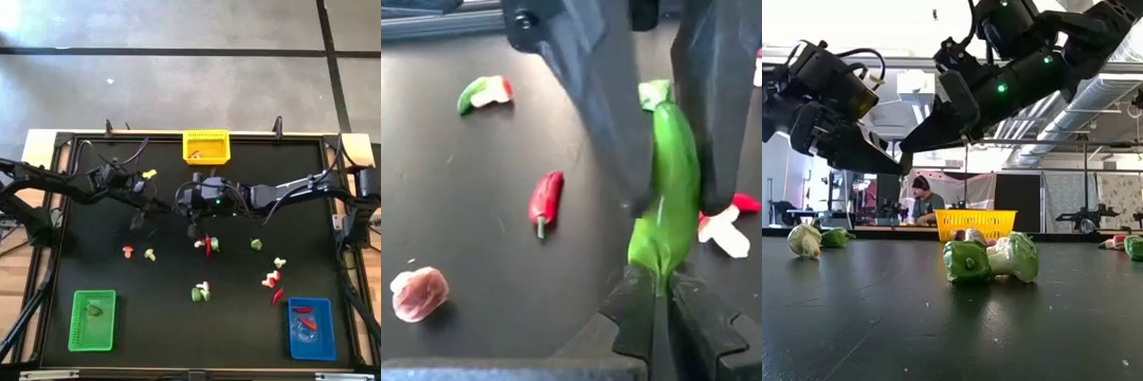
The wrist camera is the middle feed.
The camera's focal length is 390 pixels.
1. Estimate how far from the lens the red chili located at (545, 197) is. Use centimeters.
25.6 centimeters
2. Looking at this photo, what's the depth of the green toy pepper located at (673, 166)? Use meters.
0.097 meters
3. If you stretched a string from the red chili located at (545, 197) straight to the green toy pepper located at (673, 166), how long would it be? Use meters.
0.172 meters
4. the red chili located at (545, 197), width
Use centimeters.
1.9 centimeters
